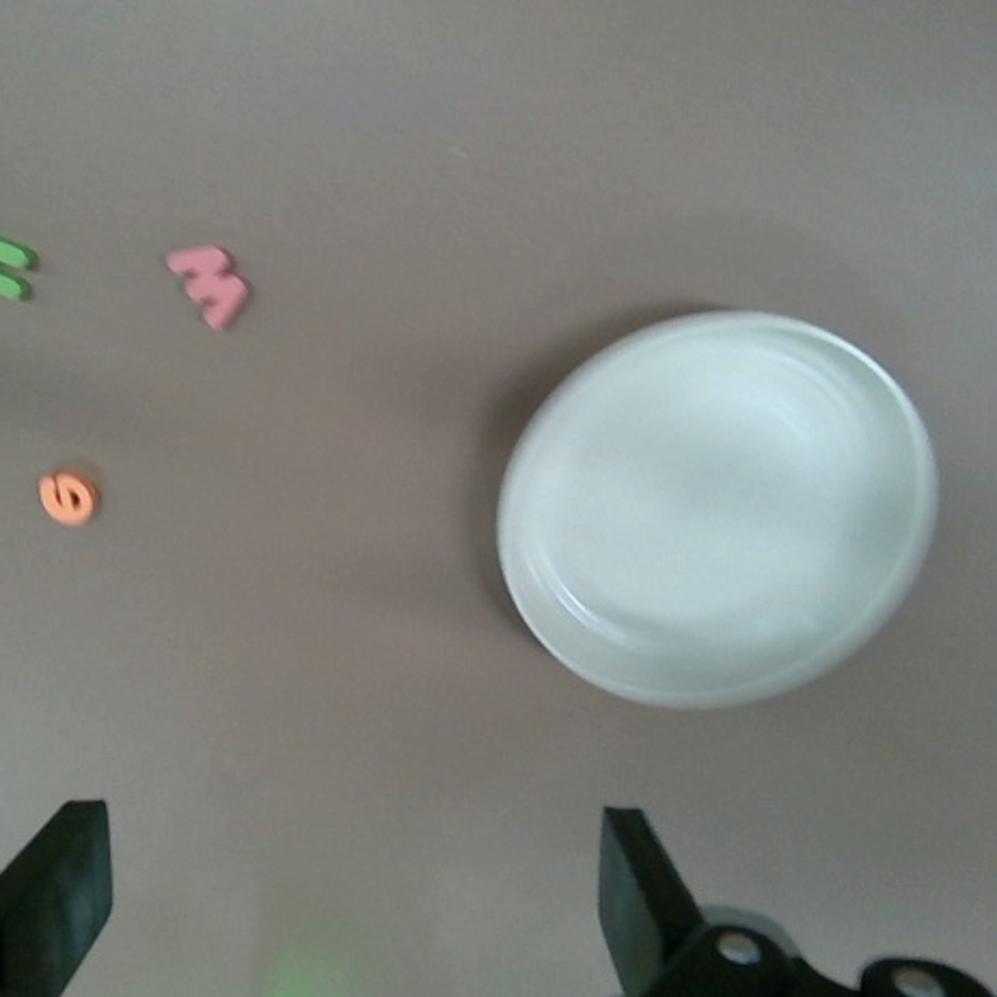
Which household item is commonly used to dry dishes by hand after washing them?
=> A tea towel
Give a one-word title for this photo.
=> Tabletop
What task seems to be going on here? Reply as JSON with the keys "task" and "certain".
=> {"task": "possibly picking up small coloured characters and placing them on a dish", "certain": false}
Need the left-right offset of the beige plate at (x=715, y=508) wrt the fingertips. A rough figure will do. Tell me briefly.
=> Should be 159 mm right.
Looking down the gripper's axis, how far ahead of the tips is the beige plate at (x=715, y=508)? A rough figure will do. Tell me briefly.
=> Looks like 248 mm.
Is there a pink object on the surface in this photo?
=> Yes, a small pink object shaped like a number or letter is on the surface.
